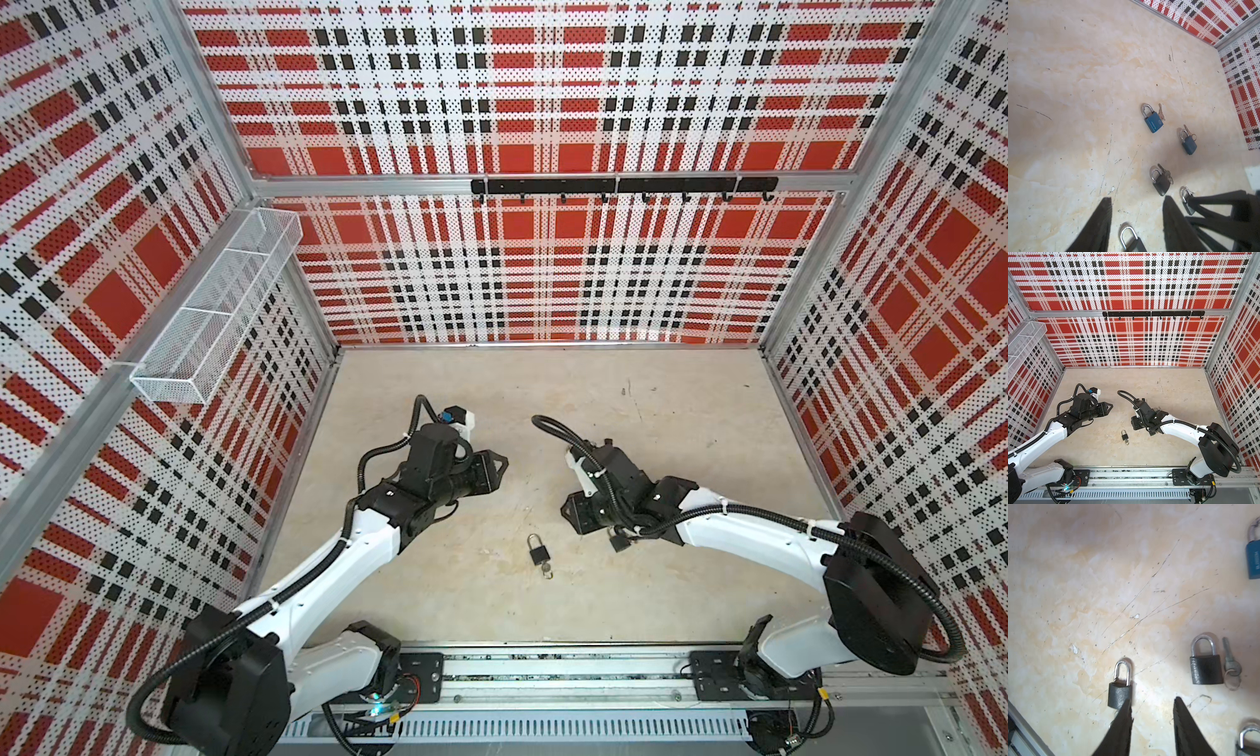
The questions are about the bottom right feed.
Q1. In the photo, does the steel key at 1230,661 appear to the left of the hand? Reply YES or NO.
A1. NO

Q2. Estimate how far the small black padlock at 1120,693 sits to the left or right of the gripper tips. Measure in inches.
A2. 1.5 in to the left, more or less.

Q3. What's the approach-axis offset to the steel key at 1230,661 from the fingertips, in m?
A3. That'd be 0.060 m.

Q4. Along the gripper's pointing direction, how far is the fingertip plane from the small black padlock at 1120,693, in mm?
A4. Roughly 67 mm ahead of the tips.

